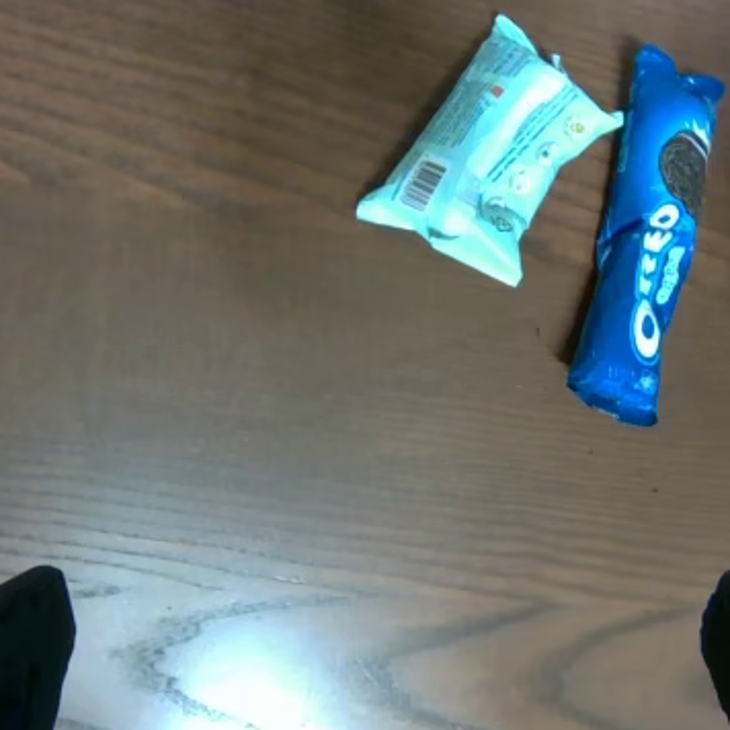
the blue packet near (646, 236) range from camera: 13 inches.
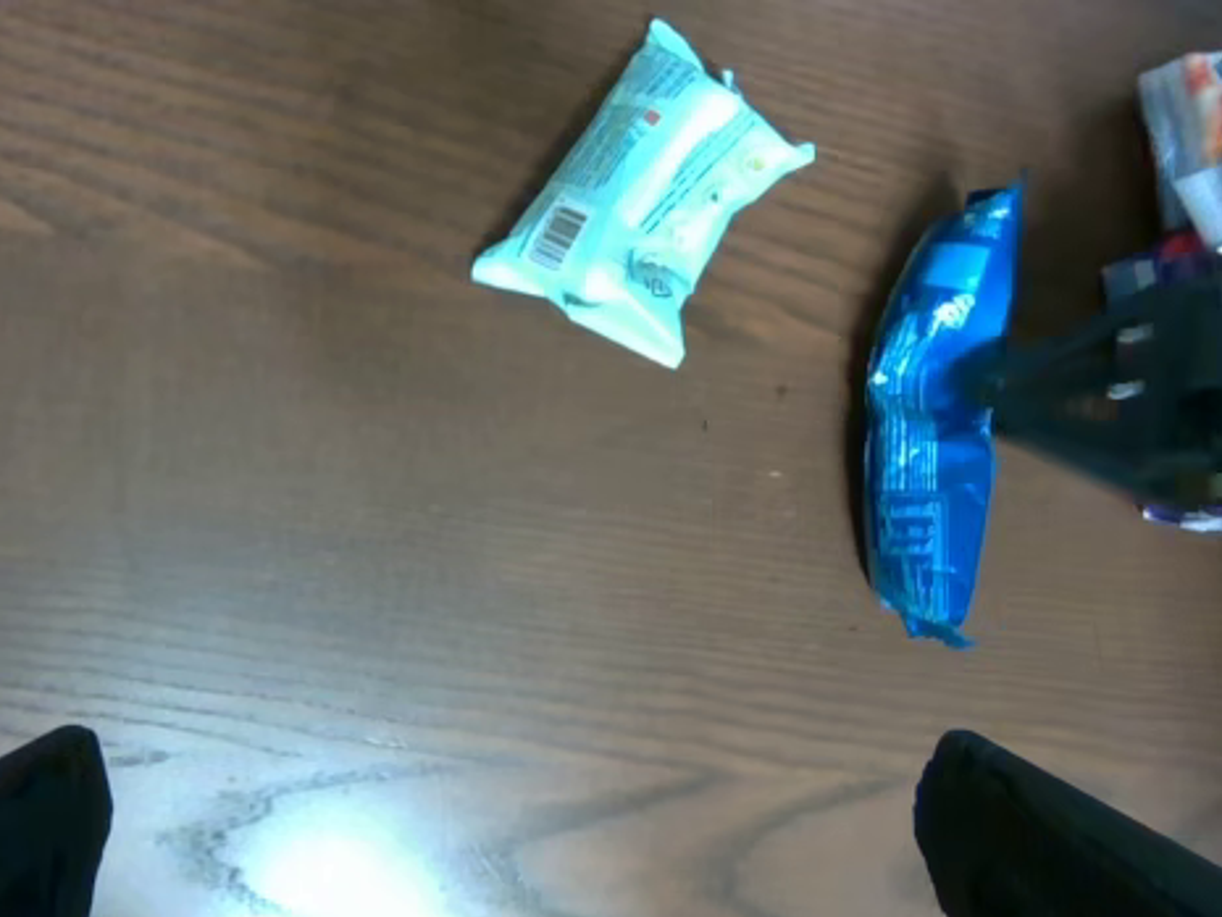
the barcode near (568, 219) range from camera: 12 inches.
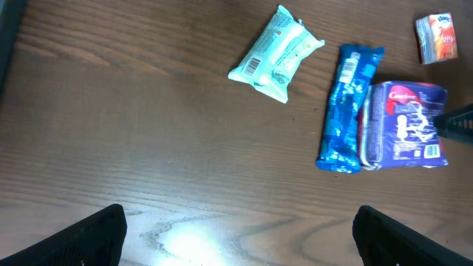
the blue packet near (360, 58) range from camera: 13 inches.
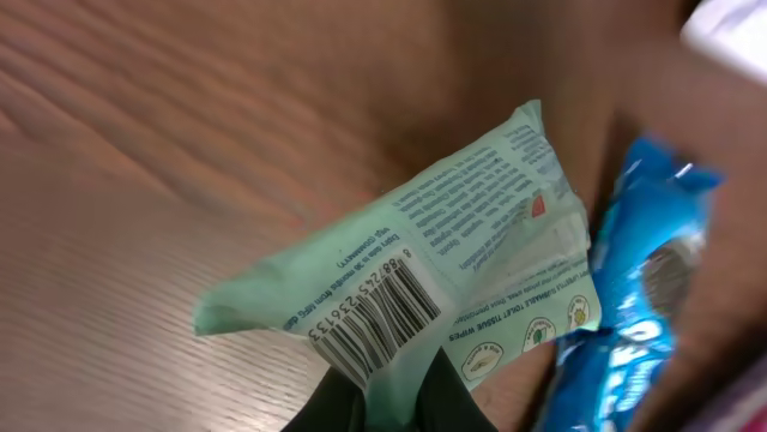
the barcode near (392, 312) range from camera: 3 inches.
